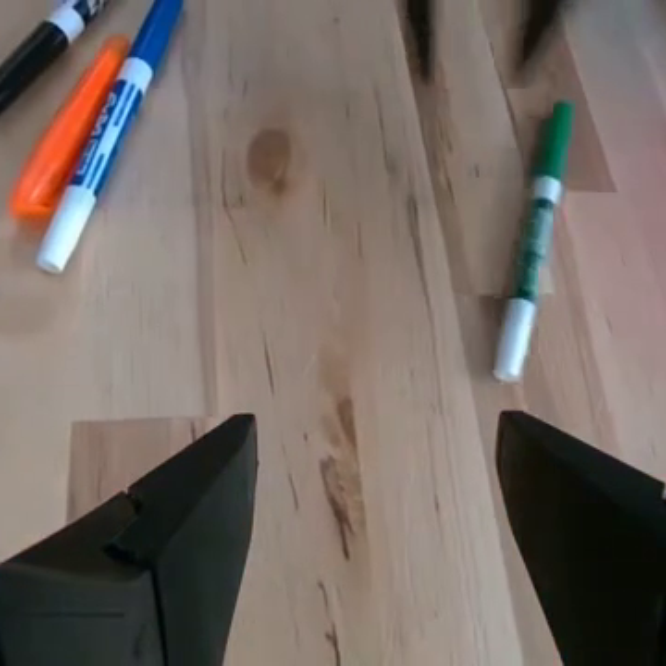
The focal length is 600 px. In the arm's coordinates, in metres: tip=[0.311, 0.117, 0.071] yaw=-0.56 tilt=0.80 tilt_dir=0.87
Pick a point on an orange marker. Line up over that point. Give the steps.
Orange marker: at (67, 128)
Spot straight below the gripper: (324, 503)
Gap right in the image ≈ -0.093 m
Gap up in the image ≈ 0.122 m
Image right, in the arm's axes = (cos(yaw), sin(yaw)) = (cos(-0.56), sin(-0.56)) = (0.847, -0.531)
Image up, in the arm's axes = (-sin(yaw), cos(yaw)) = (0.531, 0.847)
Move = gap right · image right + gap up · image up = -0.093 · (0.847, -0.531) + 0.122 · (0.531, 0.847) = (-0.014, 0.153) m
New position = tip + move = (0.311, 0.117) + (-0.014, 0.153) = (0.297, 0.270) m
Distance to move = √((-0.014)² + 0.153²) = 0.154 m
Lined up before the move (within 0.02 m)? 0.154 ≥ 0.02, so no
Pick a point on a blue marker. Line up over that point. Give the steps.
Blue marker: at (110, 135)
Spot straight below the gripper: (324, 503)
Gap right in the image ≈ -0.079 m
Gap up in the image ≈ 0.122 m
Image right, in the arm's axes = (cos(yaw), sin(yaw)) = (cos(-0.56), sin(-0.56)) = (0.847, -0.531)
Image up, in the arm's axes = (-sin(yaw), cos(yaw)) = (0.531, 0.847)
Move = gap right · image right + gap up · image up = -0.079 · (0.847, -0.531) + 0.122 · (0.531, 0.847) = (-0.002, 0.145) m
New position = tip + move = (0.311, 0.117) + (-0.002, 0.145) = (0.309, 0.262) m
Distance to move = √((-0.002)² + 0.145²) = 0.145 m
Lined up before the move (within 0.02 m)? 0.145 ≥ 0.02, so no
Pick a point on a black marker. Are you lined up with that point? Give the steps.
Black marker: at (36, 54)
Spot straight below the gripper: (324, 503)
Gap right in the image ≈ -0.109 m
Gap up in the image ≈ 0.153 m
Image right, in the arm's axes = (cos(yaw), sin(yaw)) = (cos(-0.56), sin(-0.56)) = (0.847, -0.531)
Image up, in the arm's axes = (-sin(yaw), cos(yaw)) = (0.531, 0.847)
Move = gap right · image right + gap up · image up = -0.109 · (0.847, -0.531) + 0.153 · (0.531, 0.847) = (-0.011, 0.187) m
New position = tip + move = (0.311, 0.117) + (-0.011, 0.187) = (0.300, 0.304) m
Distance to move = √((-0.011)² + 0.187²) = 0.187 m
Lined up (within 0.02 m)? 0.187 ≥ 0.02, so no
